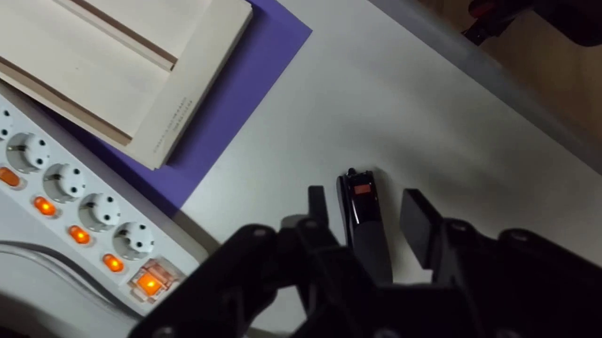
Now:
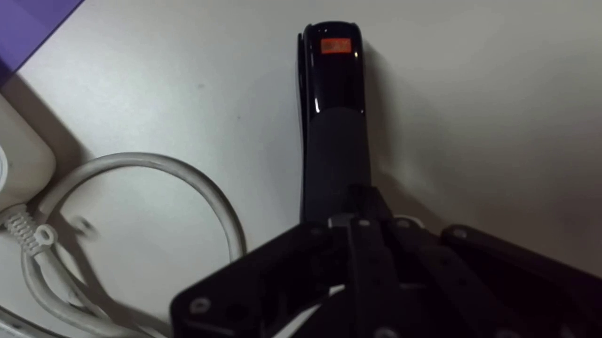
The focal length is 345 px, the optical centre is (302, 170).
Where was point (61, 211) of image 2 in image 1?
hidden
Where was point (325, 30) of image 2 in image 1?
[355, 179]
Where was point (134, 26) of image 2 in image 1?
[242, 174]
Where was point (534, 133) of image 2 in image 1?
[478, 203]
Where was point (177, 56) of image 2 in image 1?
[268, 187]
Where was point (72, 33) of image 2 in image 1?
[208, 183]
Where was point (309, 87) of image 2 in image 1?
[350, 208]
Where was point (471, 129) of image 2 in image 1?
[440, 206]
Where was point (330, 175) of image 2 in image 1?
[367, 258]
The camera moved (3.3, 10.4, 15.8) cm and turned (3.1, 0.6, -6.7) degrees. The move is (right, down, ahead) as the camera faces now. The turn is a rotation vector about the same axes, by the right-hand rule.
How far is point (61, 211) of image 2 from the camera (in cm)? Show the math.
Same point in image 1: hidden, so can't triangulate
Estimated depth ≈ 21.6 cm
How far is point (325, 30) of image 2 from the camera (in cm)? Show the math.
Same point in image 1: (355, 179)
Lens distortion: small
Corrected for the turn = (355, 179) rotated by (-3.1, -0.6, 6.7) degrees = (349, 204)
Parallax in y = 204 − 30 = 174 px
Pixels from centre = 204 − 170 = 34 px
Depth = (focal length × move down − pixels from centre × move ahead) / parallax = (345 × 10.4 − 34 × 15.8) / 174 = (3588 − 537.2) / 174 = 3050.8 / 174 = 17.5 cm
